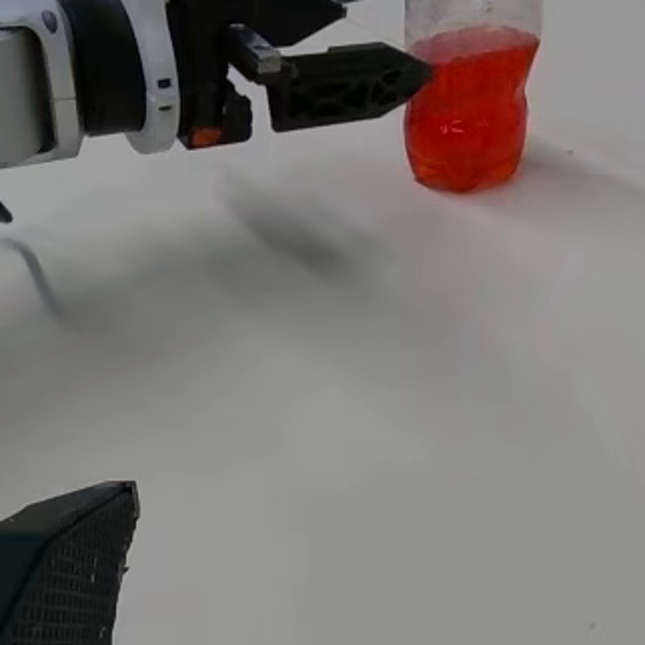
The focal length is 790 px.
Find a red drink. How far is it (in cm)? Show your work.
Location: (467, 121)
Edge pixels: (462, 192), (476, 28)
Span in the image = √((476 − 462)² + (192 − 28)²) = 165 px
True span ≈ 7.6 cm
Distance = focal length × true span / span in the image = 790 × 7.6 / 165 = 36.4 cm
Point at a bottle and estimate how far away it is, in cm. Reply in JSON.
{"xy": [473, 1], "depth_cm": 34.7}
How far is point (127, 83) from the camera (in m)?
0.28
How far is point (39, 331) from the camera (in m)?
0.34
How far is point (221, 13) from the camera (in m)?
0.28
